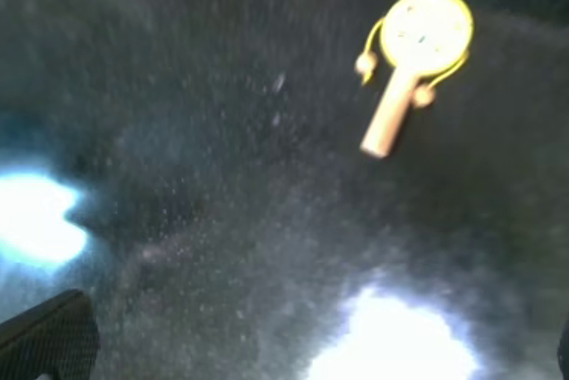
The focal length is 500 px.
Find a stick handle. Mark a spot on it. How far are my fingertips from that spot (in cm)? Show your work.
Where the fingertips would meet: at (336, 304), depth ≈ 9.9 cm
Stick handle: at (395, 99), depth ≈ 28.5 cm
Forward = object depth - fingertip depth = 28.5 - 9.9 = 18.6 cm
Right of the fingertips ≈ 3.5 cm
Down from the fingertips ≈ -6.0 cm
Straight-line distance = √(forward² + right² + down²) = √(18.6² + 3.5² + (-6.0)²) = 19.9 cm
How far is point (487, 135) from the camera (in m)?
0.29
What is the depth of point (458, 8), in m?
0.29
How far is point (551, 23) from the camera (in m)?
0.29
